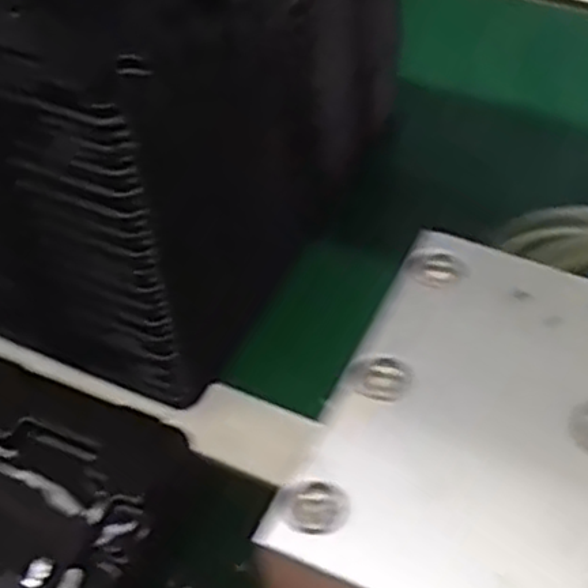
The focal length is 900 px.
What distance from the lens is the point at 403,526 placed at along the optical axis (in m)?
0.149

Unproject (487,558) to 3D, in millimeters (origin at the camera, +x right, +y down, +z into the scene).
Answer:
(32, 43, 144)

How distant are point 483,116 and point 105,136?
334mm

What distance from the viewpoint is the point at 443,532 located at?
14.8 cm

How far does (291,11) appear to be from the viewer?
435 millimetres

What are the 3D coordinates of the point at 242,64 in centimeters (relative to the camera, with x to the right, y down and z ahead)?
(-2.2, -10.1, 41.1)

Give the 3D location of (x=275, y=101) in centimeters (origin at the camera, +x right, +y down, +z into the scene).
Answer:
(-0.9, -9.4, 45.1)

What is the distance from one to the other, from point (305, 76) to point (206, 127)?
9.3 cm

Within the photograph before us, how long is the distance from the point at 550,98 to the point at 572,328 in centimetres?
60.0

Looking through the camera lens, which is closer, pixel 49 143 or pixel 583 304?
pixel 583 304

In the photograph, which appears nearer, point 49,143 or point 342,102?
point 49,143

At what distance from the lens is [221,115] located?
1.330 feet

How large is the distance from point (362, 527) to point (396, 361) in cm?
3.5

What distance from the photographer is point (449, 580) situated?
144 mm

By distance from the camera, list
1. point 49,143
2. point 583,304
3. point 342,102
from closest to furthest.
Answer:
point 583,304 < point 49,143 < point 342,102

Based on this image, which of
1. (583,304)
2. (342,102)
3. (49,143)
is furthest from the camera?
(342,102)

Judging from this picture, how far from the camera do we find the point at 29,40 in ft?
1.226

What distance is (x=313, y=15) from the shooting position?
0.453 metres

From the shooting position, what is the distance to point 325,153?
520 mm

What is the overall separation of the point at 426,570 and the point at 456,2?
731 mm

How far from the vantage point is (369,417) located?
0.163m

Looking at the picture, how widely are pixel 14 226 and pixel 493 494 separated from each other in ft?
1.012
